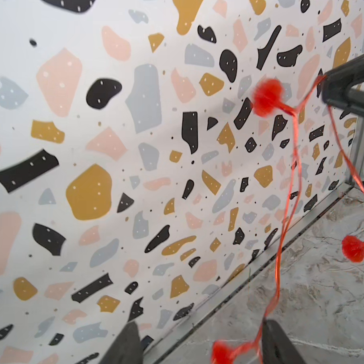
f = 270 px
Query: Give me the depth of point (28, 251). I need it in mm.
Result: 309 mm
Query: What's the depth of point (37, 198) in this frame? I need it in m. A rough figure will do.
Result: 0.29 m
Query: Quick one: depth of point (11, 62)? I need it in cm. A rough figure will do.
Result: 24 cm
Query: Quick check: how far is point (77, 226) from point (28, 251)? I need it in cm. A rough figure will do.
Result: 5 cm
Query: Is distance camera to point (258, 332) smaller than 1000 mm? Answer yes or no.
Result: yes
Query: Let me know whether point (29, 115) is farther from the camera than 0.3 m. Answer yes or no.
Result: no
